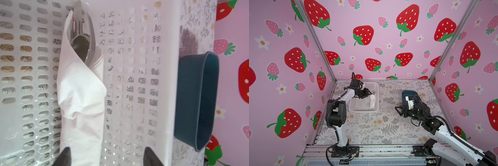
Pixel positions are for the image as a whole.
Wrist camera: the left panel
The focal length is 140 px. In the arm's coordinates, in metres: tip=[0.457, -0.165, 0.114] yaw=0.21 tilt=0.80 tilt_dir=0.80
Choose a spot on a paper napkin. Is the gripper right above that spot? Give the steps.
Paper napkin: pixel (82, 90)
Spot straight below the gripper: (52, 116)
Error right in the image ≈ 0.021 m
Error up in the image ≈ 0.030 m
Image right, in the arm's axes = (cos(yaw), sin(yaw)) = (cos(0.21), sin(0.21)) = (0.978, 0.208)
Image up, in the arm's axes = (-sin(yaw), cos(yaw)) = (-0.208, 0.978)
Move = error right * image right + error up * image up = 0.021 * (0.978, 0.208) + 0.030 * (-0.208, 0.978) = (0.014, 0.034) m
Goal = tip + move = (0.457, -0.165) + (0.014, 0.034) = (0.471, -0.131) m
Length of the move = sqrt(0.014^2 + 0.034^2) = 0.037 m
Lined up (within 0.02 m)? 0.037 >= 0.02, so no
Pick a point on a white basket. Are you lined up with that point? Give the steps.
White basket: pixel (172, 29)
Spot straight below the gripper: (52, 116)
Error right in the image ≈ 0.073 m
Error up in the image ≈ 0.087 m
Image right, in the arm's axes = (cos(yaw), sin(yaw)) = (cos(0.21), sin(0.21)) = (0.978, 0.208)
Image up, in the arm's axes = (-sin(yaw), cos(yaw)) = (-0.208, 0.978)
Move = error right * image right + error up * image up = 0.073 * (0.978, 0.208) + 0.087 * (-0.208, 0.978) = (0.053, 0.100) m
Goal = tip + move = (0.457, -0.165) + (0.053, 0.100) = (0.510, -0.065) m
Length of the move = sqrt(0.053^2 + 0.100^2) = 0.113 m
Lined up (within 0.02 m)? 0.113 >= 0.02, so no
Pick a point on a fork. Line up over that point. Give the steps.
Fork: pixel (90, 29)
Spot straight below the gripper: (52, 116)
Error right in the image ≈ 0.047 m
Error up in the image ≈ 0.100 m
Image right, in the arm's axes = (cos(yaw), sin(yaw)) = (cos(0.21), sin(0.21)) = (0.978, 0.208)
Image up, in the arm's axes = (-sin(yaw), cos(yaw)) = (-0.208, 0.978)
Move = error right * image right + error up * image up = 0.047 * (0.978, 0.208) + 0.100 * (-0.208, 0.978) = (0.025, 0.108) m
Goal = tip + move = (0.457, -0.165) + (0.025, 0.108) = (0.482, -0.057) m
Length of the move = sqrt(0.025^2 + 0.108^2) = 0.111 m
Already lined up (within 0.02 m)? 0.111 >= 0.02, so no
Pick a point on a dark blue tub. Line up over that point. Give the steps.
Dark blue tub: pixel (194, 98)
Spot straight below the gripper: (52, 116)
Error right in the image ≈ 0.314 m
Error up in the image ≈ -0.019 m (measured parallel to the ground, though from here the point appears above the landing spot)
Image right, in the arm's axes = (cos(yaw), sin(yaw)) = (cos(0.21), sin(0.21)) = (0.978, 0.208)
Image up, in the arm's axes = (-sin(yaw), cos(yaw)) = (-0.208, 0.978)
Move = error right * image right + error up * image up = 0.314 * (0.978, 0.208) + (-0.019) * (-0.208, 0.978) = (0.311, 0.047) m
Goal = tip + move = (0.457, -0.165) + (0.311, 0.047) = (0.768, -0.118) m
Length of the move = sqrt(0.311^2 + 0.047^2) = 0.315 m
Already lined up (within 0.02 m)? 0.315 >= 0.02, so no
